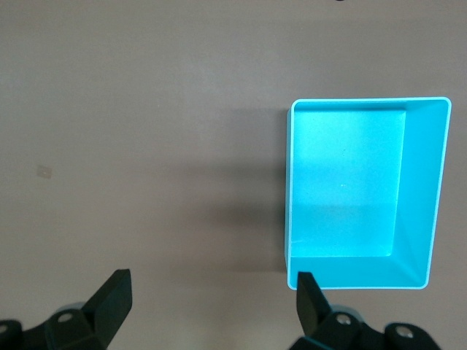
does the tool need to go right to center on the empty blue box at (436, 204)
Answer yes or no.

yes

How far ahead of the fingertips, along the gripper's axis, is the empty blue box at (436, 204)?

27.8 cm

